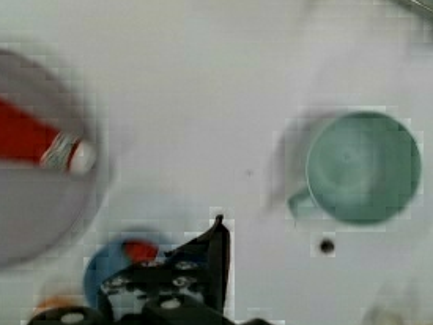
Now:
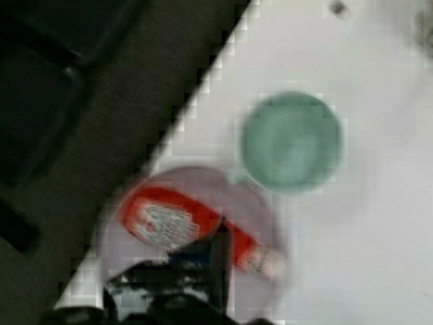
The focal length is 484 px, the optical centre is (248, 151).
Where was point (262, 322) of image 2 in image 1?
on the gripper
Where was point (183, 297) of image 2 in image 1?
on the gripper
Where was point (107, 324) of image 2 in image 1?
on the gripper
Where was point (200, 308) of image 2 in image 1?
on the gripper
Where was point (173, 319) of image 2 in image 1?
on the gripper
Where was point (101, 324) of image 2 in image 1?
on the gripper
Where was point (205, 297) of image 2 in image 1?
on the gripper
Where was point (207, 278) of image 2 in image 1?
on the gripper
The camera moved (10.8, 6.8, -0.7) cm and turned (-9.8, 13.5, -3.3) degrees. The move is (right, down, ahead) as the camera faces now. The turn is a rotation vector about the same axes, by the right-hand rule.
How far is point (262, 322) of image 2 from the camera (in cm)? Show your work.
In image 1: it moves with the camera, so can't triangulate
Depth by eye ≈ 8.6 cm
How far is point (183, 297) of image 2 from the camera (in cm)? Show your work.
In image 1: it moves with the camera, so can't triangulate
Depth by eye ≈ 10.4 cm
